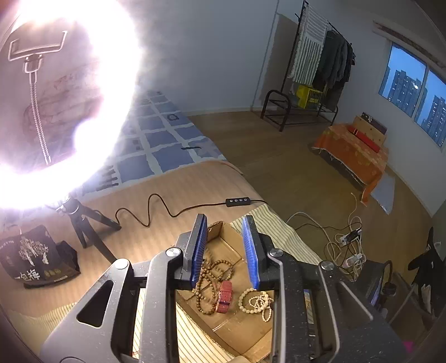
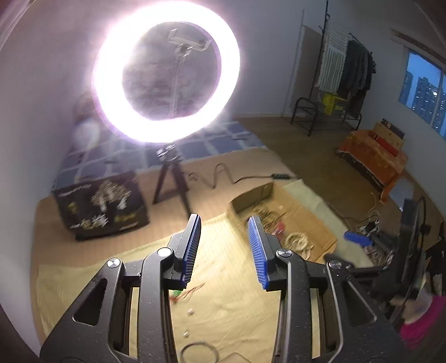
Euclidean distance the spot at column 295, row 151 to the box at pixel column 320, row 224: 3.9 ft
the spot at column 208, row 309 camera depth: 0.9 ft
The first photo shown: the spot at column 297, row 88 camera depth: 5.7 ft
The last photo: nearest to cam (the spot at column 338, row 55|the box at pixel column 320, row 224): the box at pixel column 320, row 224
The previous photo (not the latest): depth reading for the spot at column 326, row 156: 4.8 ft
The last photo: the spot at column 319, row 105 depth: 5.7 ft
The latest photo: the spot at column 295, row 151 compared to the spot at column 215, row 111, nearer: the spot at column 215, row 111
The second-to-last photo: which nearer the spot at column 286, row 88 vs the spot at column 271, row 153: the spot at column 271, row 153
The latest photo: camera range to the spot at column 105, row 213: 1.1 ft
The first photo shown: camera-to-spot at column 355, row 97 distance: 6.3 ft
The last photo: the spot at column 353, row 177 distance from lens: 4.1 ft
